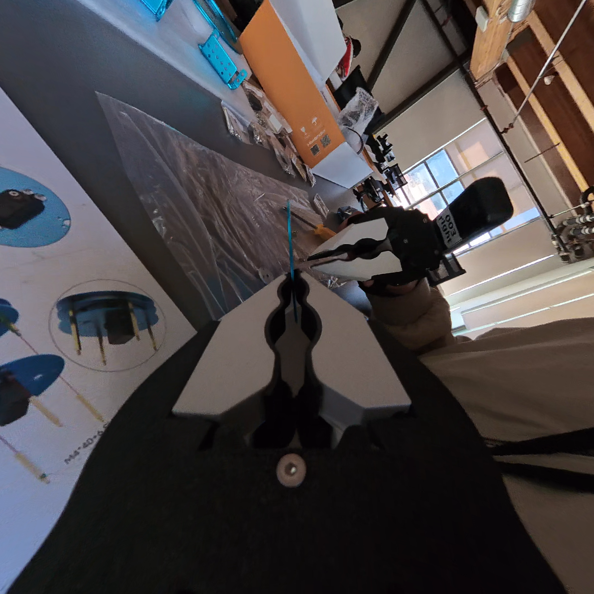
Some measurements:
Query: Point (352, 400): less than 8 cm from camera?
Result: Yes
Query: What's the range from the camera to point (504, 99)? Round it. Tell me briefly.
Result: Along the camera's viewing axis, point (504, 99) is 477 cm out.
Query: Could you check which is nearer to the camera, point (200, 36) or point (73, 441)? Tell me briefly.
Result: In the comparison between point (200, 36) and point (73, 441), the closer to the camera is point (73, 441).
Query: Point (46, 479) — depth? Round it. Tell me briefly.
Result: The camera is separated from point (46, 479) by 8 cm.
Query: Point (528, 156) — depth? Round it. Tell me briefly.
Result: Relative to the camera, point (528, 156) sits at a depth of 470 cm.
